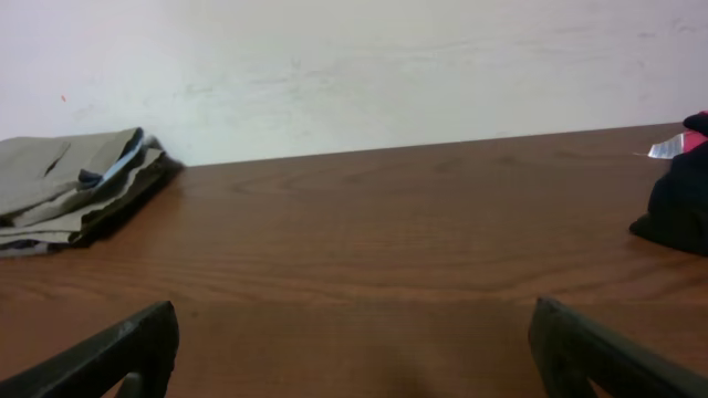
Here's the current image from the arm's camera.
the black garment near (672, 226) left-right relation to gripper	right
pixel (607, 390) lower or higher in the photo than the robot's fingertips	lower
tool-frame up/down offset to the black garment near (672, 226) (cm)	down by 8.8
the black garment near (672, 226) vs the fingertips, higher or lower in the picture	higher
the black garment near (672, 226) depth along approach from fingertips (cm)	21.7
